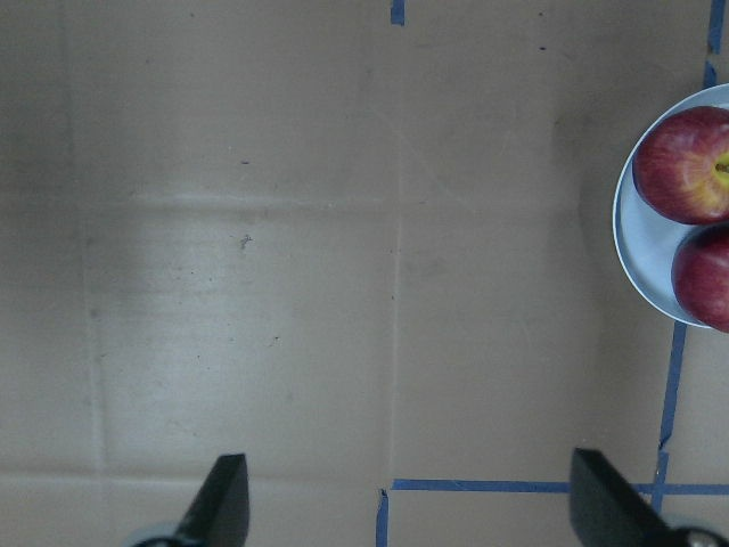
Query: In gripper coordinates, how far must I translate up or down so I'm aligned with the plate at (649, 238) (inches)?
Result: Up by 2.4 inches
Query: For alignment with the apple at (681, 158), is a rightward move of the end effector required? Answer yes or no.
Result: Yes
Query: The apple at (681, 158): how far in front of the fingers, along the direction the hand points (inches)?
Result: 7.4 inches
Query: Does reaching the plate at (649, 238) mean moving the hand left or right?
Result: Right
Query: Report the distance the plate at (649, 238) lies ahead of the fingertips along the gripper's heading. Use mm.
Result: 255 millimeters
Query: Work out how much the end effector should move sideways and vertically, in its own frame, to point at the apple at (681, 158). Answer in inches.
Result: Right by 7.5 inches, up by 4.5 inches
